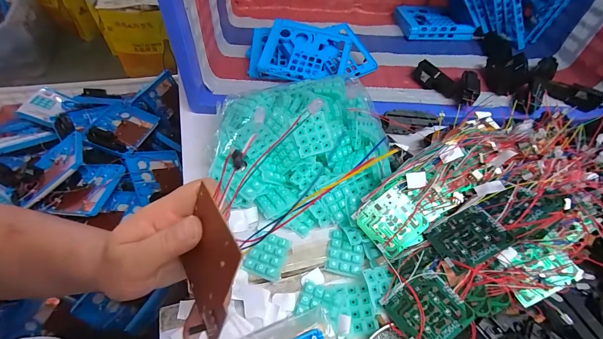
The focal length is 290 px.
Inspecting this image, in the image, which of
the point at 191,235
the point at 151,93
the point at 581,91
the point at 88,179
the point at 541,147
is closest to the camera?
the point at 191,235

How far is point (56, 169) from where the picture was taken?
2.233ft

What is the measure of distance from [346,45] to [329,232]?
383 mm

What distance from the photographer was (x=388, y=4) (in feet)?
2.53

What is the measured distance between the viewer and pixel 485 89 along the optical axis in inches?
22.85

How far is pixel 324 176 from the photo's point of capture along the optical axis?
1.400ft

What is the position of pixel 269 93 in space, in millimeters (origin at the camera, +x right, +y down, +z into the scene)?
(-52, -127, 479)

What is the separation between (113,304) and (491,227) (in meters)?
0.70

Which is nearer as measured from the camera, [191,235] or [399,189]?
[191,235]

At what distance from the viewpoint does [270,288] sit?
0.37 meters

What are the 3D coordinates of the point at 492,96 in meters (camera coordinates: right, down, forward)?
(0.382, -0.145, 0.574)

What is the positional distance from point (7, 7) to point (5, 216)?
1.90m

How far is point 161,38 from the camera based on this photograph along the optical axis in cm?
134.1

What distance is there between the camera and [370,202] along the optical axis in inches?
15.12

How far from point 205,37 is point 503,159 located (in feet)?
1.67

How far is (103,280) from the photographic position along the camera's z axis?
0.21 metres

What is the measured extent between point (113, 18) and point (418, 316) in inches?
61.41

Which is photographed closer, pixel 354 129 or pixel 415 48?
pixel 354 129

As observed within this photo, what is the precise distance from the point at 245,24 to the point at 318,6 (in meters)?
0.20

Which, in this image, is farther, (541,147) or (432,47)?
(432,47)

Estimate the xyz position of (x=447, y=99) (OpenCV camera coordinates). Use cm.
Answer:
(29.0, -13.9, 57.2)

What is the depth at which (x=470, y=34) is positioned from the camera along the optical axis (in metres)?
0.71

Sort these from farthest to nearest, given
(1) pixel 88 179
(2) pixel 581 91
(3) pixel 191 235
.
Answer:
(1) pixel 88 179 → (2) pixel 581 91 → (3) pixel 191 235
